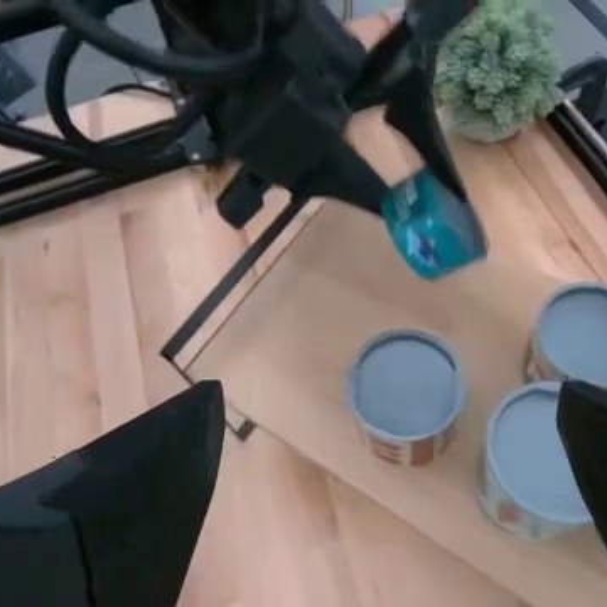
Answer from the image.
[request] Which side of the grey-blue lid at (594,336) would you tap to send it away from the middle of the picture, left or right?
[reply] Left
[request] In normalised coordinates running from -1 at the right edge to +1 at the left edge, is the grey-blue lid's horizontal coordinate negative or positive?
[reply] Negative
